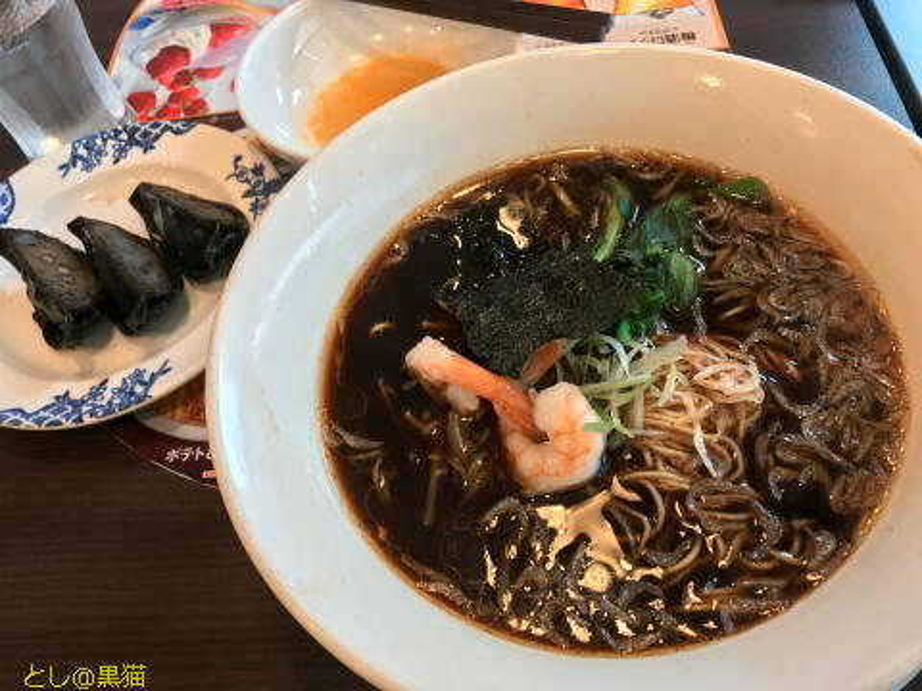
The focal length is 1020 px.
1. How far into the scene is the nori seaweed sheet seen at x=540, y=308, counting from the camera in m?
0.311
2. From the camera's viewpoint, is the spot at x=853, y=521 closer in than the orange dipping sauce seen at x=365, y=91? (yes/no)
yes
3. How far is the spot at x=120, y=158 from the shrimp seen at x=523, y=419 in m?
0.225
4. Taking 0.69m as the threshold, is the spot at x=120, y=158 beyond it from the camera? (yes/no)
no
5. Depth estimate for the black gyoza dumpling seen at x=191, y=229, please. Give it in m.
0.371
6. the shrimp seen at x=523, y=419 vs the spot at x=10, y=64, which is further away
spot at x=10, y=64
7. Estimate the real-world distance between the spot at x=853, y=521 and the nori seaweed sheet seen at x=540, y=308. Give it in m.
0.108
